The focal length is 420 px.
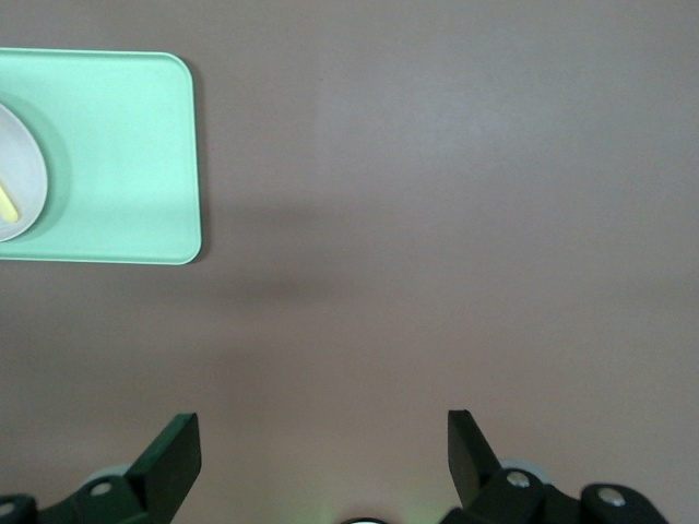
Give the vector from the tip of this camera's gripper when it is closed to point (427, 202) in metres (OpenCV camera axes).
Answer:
(0.109, -0.140, 0.388)

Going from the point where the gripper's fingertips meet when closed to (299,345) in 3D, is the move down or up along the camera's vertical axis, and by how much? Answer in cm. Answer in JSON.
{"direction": "down", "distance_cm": 5.8}

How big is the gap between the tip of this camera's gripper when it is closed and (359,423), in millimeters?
507

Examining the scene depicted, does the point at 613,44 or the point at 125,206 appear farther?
the point at 125,206

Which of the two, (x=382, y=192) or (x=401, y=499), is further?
(x=401, y=499)

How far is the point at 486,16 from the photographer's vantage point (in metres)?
0.495

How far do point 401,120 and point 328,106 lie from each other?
0.093 meters

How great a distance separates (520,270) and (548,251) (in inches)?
1.73

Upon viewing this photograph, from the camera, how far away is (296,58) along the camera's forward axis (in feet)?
1.682

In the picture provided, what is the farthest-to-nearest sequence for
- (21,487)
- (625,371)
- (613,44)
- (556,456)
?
(21,487)
(556,456)
(625,371)
(613,44)

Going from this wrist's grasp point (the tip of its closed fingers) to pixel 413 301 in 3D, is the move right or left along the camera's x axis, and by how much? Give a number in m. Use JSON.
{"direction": "right", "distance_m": 0.095}

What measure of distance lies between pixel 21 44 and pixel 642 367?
92.9 centimetres

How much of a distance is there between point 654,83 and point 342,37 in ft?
1.254

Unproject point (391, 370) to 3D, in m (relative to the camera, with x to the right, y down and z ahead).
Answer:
(0.057, 0.155, 0.614)

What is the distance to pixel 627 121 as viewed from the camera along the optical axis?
0.519 metres

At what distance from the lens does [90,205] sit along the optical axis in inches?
22.15

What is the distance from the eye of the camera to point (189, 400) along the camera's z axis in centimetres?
63.6

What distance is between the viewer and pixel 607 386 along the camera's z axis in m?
0.611

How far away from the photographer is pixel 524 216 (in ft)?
1.812

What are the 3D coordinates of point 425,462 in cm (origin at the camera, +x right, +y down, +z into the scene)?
(11.3, 30.8, 65.2)

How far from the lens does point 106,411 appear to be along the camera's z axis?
0.645 m

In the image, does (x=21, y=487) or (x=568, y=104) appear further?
(x=21, y=487)

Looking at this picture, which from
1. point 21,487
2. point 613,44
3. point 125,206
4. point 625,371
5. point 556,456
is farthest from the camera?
point 21,487

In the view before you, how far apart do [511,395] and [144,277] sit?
21.81 inches

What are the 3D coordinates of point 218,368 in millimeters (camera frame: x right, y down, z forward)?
(-196, 154, 621)

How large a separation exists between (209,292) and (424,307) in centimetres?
30.1

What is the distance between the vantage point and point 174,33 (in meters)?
0.509
